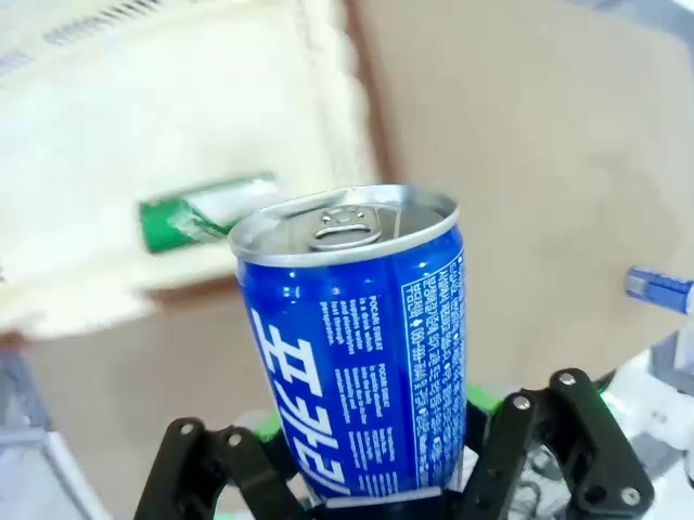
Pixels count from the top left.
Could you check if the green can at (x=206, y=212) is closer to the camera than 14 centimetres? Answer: No
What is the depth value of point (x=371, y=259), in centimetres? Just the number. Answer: 7.9
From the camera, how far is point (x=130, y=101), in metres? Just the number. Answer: 0.330
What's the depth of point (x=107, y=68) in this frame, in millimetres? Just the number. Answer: 316
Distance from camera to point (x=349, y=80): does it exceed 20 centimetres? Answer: Yes
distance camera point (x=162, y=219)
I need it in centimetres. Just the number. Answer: 31.3
